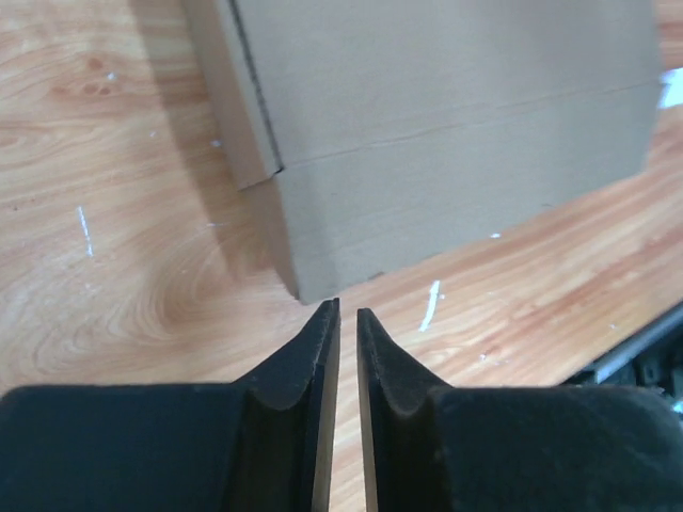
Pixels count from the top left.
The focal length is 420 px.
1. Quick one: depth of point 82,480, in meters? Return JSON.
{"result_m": 0.030}
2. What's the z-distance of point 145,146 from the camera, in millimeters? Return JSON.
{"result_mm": 190}
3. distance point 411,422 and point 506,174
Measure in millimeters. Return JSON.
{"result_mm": 197}
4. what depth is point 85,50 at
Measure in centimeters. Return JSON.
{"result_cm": 17.7}
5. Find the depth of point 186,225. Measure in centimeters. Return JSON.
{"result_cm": 20.0}
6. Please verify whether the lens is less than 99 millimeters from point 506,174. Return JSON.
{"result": false}
